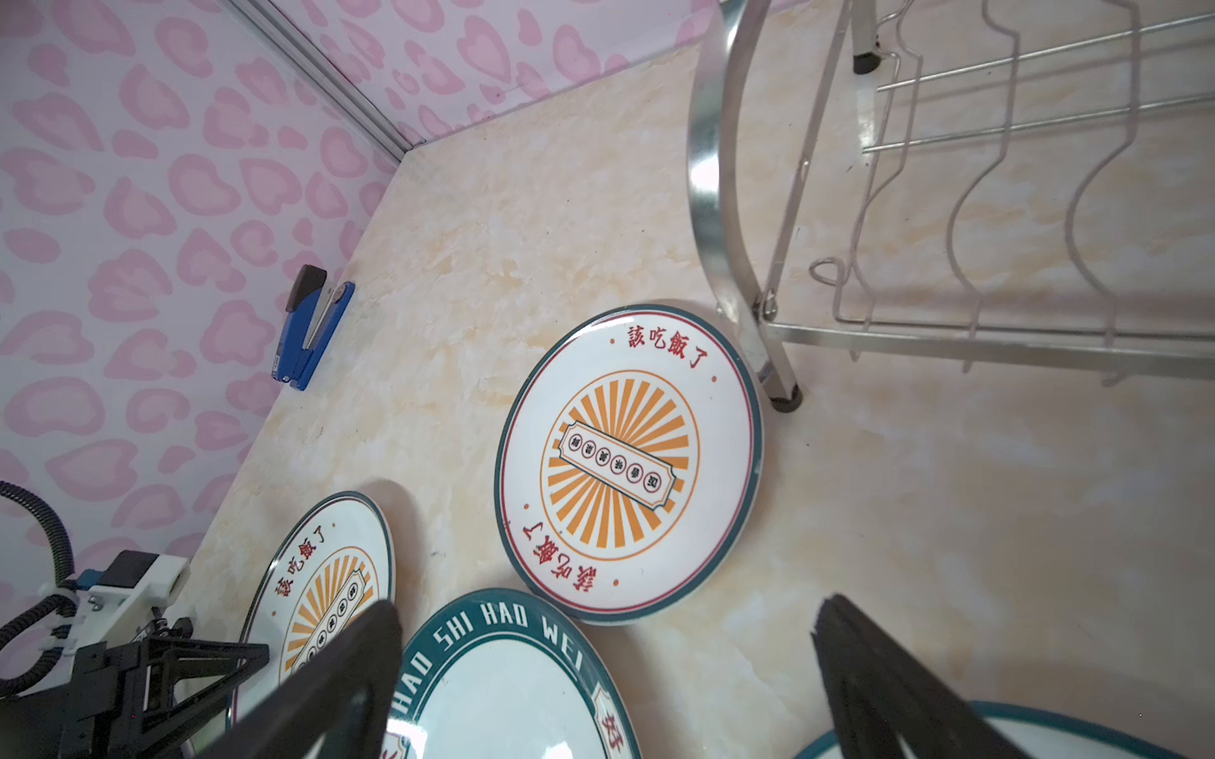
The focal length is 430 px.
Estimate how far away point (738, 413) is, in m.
0.225
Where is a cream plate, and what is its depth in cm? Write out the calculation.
Position in the image: (630, 449)
Endpoints: (537, 592), (721, 333)
Size in the image = sqrt((721 - 537)^2 + (592 - 333)^2) = 318 px
Actual size: about 17.5 cm
Depth = focal length * actual size / size in the image = 430 * 17.5 / 318 = 23.7 cm
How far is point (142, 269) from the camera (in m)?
0.535
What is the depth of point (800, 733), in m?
0.175
